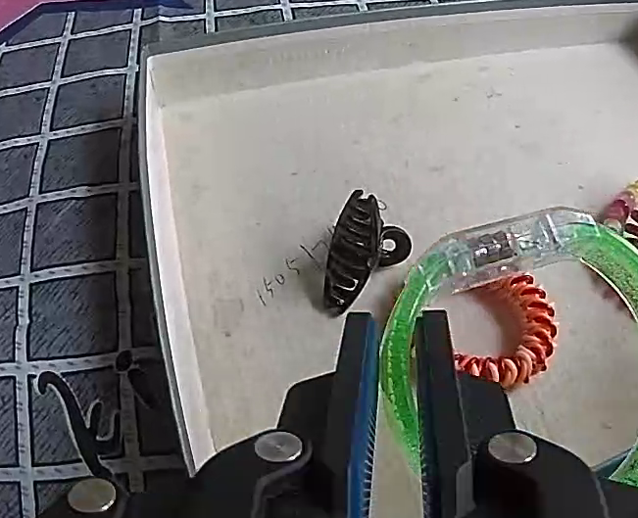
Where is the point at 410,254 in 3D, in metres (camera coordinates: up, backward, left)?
(0.002, -0.227, -0.034)

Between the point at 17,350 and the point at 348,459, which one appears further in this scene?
the point at 17,350

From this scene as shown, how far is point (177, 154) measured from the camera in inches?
10.10

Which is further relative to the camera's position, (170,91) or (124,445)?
(170,91)

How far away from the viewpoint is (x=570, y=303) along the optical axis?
8.44 inches

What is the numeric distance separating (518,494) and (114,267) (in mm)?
189

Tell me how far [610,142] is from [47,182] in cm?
26.3

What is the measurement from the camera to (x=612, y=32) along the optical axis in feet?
0.986

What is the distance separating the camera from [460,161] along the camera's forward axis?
0.832 ft

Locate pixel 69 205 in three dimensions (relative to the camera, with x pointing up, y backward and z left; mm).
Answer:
(20, -243, 107)

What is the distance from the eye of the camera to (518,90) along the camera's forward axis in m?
0.280

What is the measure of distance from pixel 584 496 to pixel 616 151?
0.235m

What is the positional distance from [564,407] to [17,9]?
369 millimetres

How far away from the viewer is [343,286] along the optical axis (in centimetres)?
21.0

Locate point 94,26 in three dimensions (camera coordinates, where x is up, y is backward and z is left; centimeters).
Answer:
(12.8, -31.3, 13.3)

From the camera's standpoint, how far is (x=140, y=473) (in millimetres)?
184

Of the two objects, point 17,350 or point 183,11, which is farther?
point 183,11

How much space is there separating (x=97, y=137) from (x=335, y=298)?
139 millimetres

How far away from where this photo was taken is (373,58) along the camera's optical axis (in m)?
0.278

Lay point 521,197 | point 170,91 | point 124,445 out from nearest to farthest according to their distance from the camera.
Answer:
point 124,445 → point 521,197 → point 170,91

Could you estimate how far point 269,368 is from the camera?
0.204m

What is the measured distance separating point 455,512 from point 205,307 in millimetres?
158

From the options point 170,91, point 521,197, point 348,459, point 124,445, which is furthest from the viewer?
point 170,91
